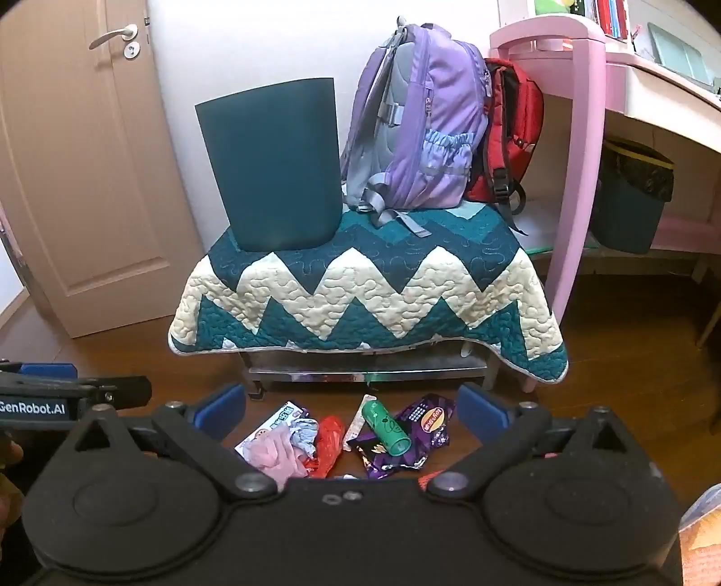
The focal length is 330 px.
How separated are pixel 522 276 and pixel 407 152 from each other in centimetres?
30.9

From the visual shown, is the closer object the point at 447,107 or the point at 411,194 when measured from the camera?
the point at 447,107

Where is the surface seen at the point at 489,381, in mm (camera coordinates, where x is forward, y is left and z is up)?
(711, -302, -171)

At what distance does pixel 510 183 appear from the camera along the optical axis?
60.8 cm

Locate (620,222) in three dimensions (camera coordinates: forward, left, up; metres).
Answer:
(0.676, -0.709, 0.223)

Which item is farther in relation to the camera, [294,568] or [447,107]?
[447,107]

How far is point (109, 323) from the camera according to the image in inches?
42.96

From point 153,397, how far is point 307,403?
18.70 inches

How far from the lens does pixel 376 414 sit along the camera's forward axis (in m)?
0.695

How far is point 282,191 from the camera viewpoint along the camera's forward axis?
1.713 feet

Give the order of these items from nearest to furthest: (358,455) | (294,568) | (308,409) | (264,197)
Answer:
(294,568) → (264,197) → (358,455) → (308,409)

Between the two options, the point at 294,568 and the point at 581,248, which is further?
the point at 581,248

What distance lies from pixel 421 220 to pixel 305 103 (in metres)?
0.320

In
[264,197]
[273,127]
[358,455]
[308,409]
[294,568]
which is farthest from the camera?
[308,409]

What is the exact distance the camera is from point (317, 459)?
614 millimetres

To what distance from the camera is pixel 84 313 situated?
1.032 meters

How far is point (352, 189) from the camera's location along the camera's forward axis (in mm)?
730

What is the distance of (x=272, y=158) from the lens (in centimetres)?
48.2

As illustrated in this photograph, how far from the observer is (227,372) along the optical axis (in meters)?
0.900

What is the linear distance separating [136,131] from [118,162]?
0.381 ft

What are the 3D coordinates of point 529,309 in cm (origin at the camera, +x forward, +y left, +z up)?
(53.3, -30.2, -0.7)

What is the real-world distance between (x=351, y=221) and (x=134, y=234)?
77.6 centimetres

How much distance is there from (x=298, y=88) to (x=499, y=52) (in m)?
0.577
